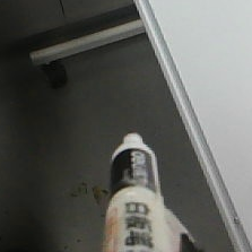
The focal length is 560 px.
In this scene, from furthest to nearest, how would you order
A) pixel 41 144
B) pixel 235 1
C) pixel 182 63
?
pixel 41 144, pixel 182 63, pixel 235 1

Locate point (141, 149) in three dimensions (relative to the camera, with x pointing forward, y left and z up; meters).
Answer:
(0.171, -0.005, -0.007)

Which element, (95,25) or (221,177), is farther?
(95,25)

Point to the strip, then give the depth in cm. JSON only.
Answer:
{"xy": [193, 133], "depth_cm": 49.4}

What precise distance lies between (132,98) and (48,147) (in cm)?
21.6

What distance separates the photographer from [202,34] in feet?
1.596

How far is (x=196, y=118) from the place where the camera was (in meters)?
0.500

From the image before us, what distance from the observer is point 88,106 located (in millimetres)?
1244

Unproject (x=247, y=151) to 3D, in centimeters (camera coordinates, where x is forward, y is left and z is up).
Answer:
(44.8, -9.8, -2.0)

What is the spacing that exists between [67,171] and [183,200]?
256 millimetres

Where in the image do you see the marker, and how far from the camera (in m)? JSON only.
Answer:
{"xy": [135, 207], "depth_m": 0.129}

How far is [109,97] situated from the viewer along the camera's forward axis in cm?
125.0

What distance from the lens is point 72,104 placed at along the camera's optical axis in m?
1.249

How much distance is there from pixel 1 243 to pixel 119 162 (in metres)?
1.027

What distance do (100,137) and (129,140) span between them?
103.6 cm

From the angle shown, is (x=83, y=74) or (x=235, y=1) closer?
(x=235, y=1)

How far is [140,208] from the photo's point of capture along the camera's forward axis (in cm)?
12.9

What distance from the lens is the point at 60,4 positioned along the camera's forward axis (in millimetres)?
1176

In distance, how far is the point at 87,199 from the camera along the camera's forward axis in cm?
116.0
